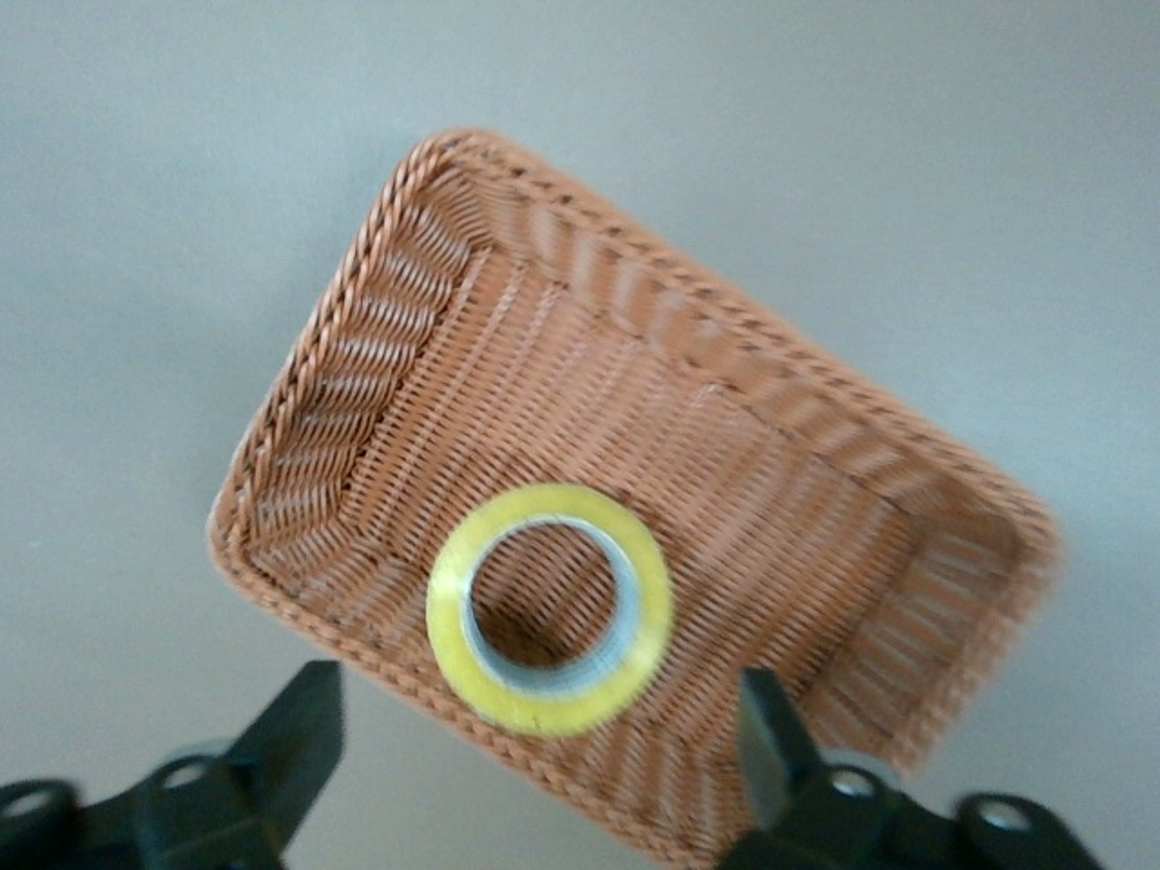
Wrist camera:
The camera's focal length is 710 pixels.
Which object is physically narrower, the tape or the basket at pixel <501, 339>? tape
For the basket at pixel <501, 339> to reach the tape, which vertical direction in the image does it need to move? down
